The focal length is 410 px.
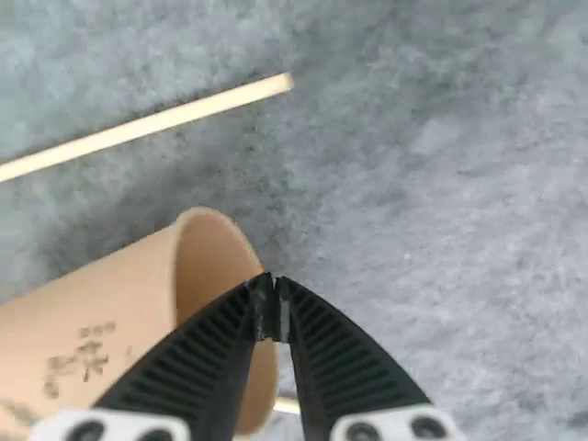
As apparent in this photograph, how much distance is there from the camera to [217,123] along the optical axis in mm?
150

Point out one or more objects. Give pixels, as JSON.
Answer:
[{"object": "side-lying cup", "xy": [102, 340]}]

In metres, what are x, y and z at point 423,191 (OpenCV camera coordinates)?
(0.046, -0.011, 0.161)

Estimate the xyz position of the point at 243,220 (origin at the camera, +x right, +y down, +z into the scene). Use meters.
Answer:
(-0.024, 0.000, 0.164)

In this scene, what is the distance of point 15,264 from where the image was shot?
171 mm

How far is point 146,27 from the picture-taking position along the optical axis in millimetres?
138

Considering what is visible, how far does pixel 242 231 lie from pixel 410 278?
0.073m

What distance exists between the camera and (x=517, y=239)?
0.554ft

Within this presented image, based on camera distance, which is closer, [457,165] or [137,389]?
[137,389]

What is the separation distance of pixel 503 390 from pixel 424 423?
0.150 metres

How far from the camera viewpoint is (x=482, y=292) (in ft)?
0.585

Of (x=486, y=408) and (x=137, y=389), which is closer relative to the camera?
(x=137, y=389)

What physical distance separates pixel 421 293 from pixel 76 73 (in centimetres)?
15.6

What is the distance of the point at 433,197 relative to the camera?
162 mm

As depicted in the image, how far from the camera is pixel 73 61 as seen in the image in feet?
0.464

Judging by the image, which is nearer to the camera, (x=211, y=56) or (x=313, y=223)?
(x=211, y=56)

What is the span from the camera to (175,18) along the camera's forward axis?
137 millimetres

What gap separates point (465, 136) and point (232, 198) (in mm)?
90
